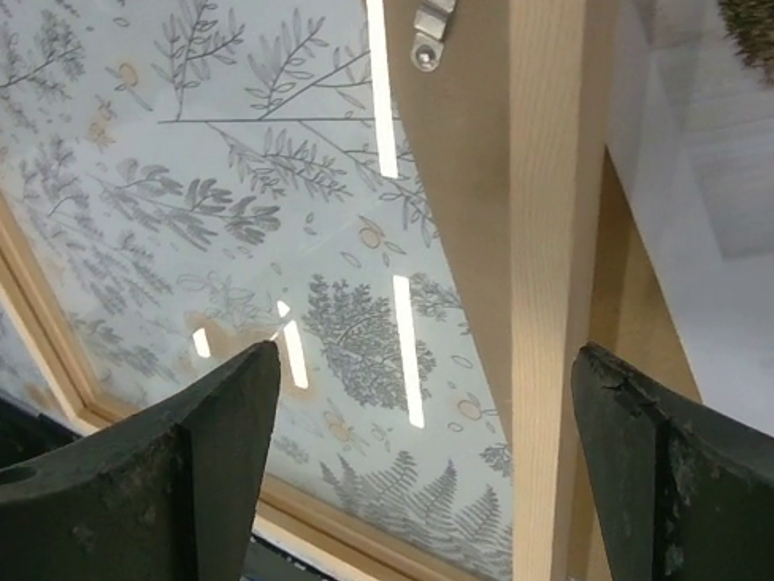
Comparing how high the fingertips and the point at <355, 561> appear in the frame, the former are higher.
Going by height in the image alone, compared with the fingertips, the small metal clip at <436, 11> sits higher.
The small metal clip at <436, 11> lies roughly 0.082 m from the fingertips.
